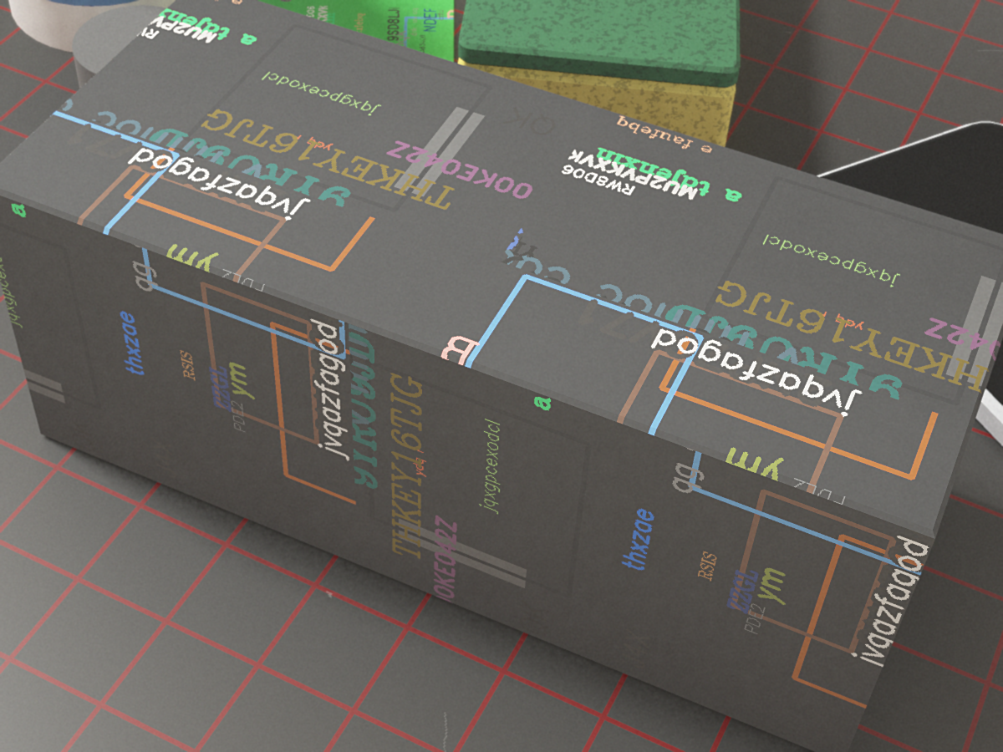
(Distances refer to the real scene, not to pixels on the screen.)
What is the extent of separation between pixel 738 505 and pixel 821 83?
20.6 cm

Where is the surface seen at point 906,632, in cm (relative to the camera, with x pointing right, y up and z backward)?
(7.8, -4.9, -30.3)

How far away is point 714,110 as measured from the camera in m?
0.378

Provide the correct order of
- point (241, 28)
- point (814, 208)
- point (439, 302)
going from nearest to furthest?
point (439, 302) < point (814, 208) < point (241, 28)

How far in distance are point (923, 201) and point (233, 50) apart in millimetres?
170

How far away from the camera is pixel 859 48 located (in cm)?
43.3

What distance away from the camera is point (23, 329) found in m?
0.302

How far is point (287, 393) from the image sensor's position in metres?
0.279

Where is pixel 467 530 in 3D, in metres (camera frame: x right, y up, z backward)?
(-0.006, -0.028, -0.283)

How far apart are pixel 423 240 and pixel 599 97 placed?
121 mm

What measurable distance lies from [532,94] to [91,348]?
0.096 m

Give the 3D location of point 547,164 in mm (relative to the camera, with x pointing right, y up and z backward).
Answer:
(8, 39, -286)

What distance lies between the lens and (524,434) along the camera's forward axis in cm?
25.8

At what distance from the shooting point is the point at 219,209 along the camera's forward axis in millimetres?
274

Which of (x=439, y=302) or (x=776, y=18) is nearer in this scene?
(x=439, y=302)

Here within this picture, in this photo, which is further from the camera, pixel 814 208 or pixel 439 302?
pixel 814 208

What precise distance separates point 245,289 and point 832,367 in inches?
3.85

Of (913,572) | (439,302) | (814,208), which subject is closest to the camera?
(913,572)

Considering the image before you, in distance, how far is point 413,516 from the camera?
288mm

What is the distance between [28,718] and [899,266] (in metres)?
0.174

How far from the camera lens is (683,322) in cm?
26.0

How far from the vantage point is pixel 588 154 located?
0.289 m
